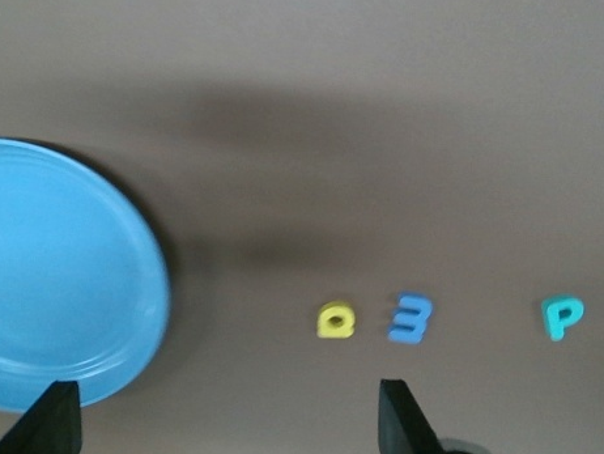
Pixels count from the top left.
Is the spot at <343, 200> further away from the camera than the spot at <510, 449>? No
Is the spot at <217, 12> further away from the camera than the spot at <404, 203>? No
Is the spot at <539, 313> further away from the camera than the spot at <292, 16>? Yes
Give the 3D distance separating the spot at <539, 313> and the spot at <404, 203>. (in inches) About 5.3 inches
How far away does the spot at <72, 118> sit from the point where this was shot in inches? About 11.8 inches
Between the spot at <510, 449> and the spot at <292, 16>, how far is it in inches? About 14.8 inches
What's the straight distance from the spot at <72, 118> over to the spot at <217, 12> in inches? About 4.3 inches
